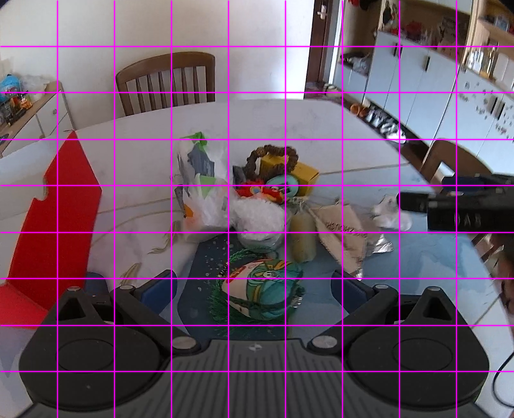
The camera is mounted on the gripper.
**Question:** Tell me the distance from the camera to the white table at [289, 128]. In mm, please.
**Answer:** 423 mm

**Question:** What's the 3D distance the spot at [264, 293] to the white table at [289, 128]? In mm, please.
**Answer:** 345 mm

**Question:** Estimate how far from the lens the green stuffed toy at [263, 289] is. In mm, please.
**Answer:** 157 mm

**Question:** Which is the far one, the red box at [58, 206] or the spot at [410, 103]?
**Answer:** The spot at [410, 103]

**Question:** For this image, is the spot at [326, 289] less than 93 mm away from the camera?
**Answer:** No

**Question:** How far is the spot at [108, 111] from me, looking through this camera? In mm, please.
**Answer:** 974 mm

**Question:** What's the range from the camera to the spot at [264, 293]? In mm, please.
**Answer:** 156 mm

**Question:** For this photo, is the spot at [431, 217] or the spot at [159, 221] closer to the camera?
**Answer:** The spot at [431, 217]

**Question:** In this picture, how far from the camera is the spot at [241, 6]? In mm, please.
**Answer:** 797 mm

